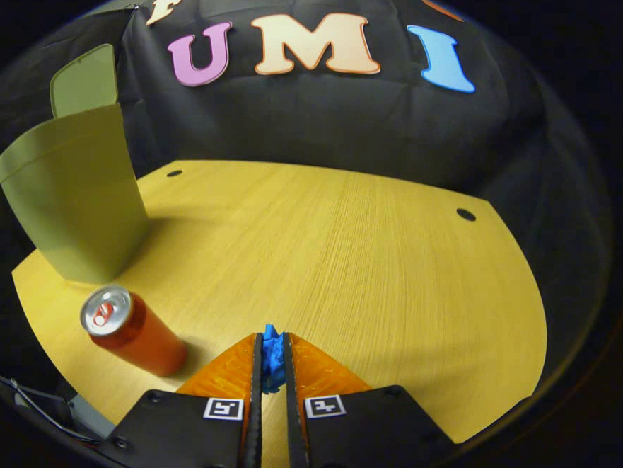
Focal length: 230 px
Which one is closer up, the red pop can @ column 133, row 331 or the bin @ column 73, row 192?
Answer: The red pop can
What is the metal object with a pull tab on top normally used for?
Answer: It is normally used to hold a drink.
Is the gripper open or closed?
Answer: Nearly closed, on something blue
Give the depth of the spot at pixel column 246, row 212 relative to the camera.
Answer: ~0.420 meters
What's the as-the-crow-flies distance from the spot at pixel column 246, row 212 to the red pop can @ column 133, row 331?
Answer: ~0.331 meters
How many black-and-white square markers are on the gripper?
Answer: There are two square markers on the gripper.
